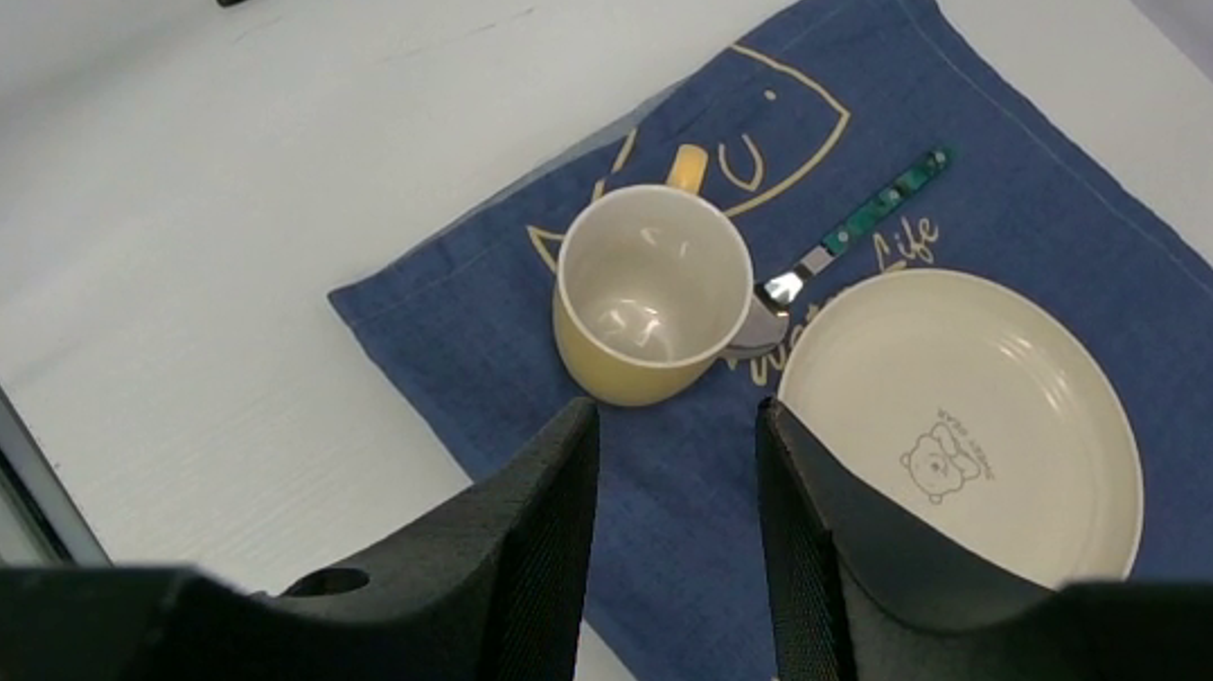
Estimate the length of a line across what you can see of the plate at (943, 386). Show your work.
Real size ≈ 19.3 cm
Edges: (824, 309), (1143, 521)
Size in pixels = √((1143 - 824)² + (521 - 309)²) = 383 px
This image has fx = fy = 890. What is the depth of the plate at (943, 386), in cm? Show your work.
Distance from the camera = focal length · real size / size in pixels = 890 · 19.3 / 383 = 44.8 cm
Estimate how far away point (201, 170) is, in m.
0.445
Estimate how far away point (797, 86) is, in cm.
53.2
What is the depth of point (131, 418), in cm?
39.5
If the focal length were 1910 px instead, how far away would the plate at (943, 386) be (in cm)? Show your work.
Distance from the camera = focal length · real size / size in pixels = 1910 · 19.3 / 383 = 96.2 cm
